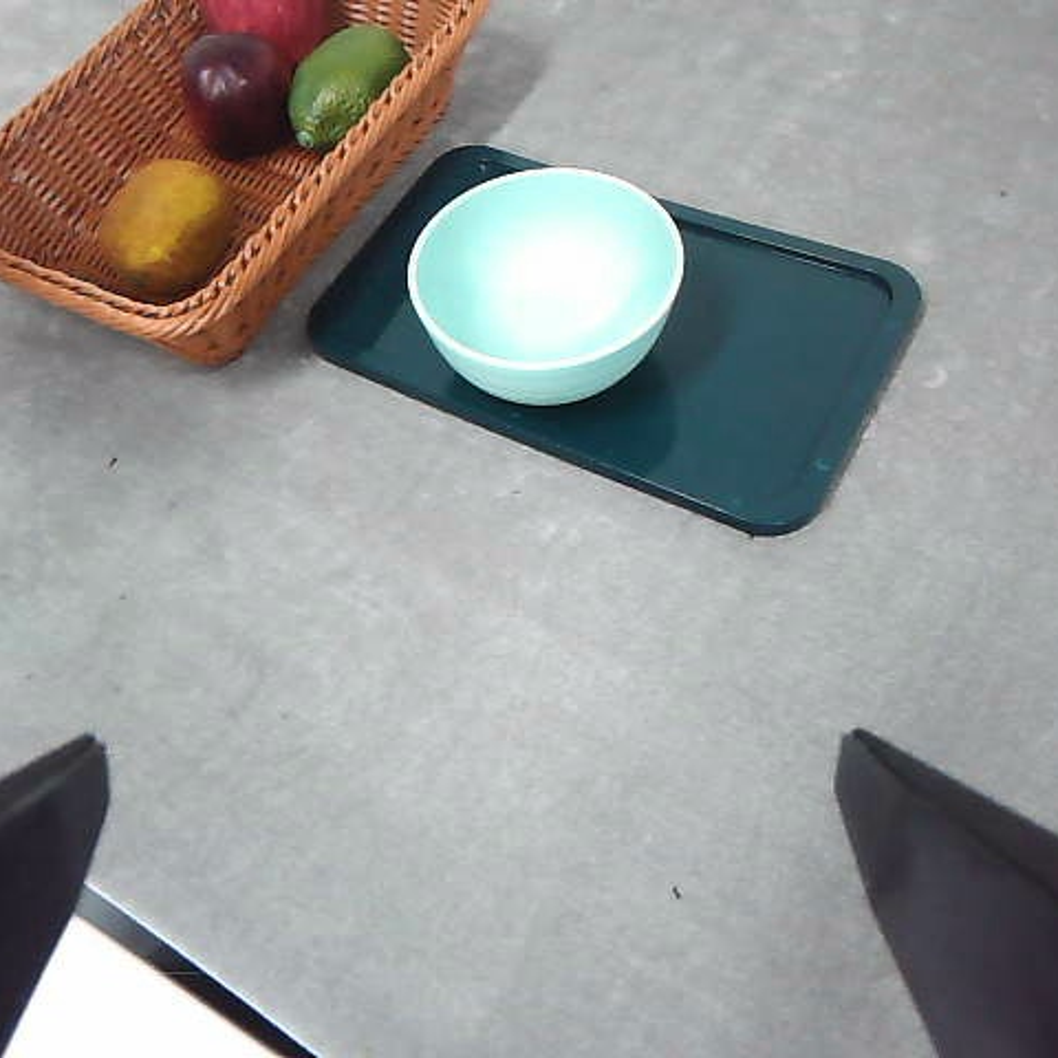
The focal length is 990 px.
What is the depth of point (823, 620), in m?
0.396
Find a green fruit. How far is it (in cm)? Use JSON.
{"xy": [344, 80], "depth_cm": 52.4}
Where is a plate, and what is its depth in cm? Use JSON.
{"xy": [805, 353], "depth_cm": 46.1}
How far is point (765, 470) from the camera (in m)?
0.430
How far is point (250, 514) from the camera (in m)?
0.457
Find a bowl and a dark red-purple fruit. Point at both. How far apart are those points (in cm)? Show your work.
Bowl: pixel (549, 285), depth ≈ 48.5 cm
Dark red-purple fruit: pixel (234, 89), depth ≈ 53.0 cm
Difference in the image plane ≈ 20.0 cm
Depth difference = 53.0 − 48.5 = 4.5 cm
Straight-line distance = √(difference in the image plane² + depth difference²) = √(20.0² + 4.5²) = 20.5 cm
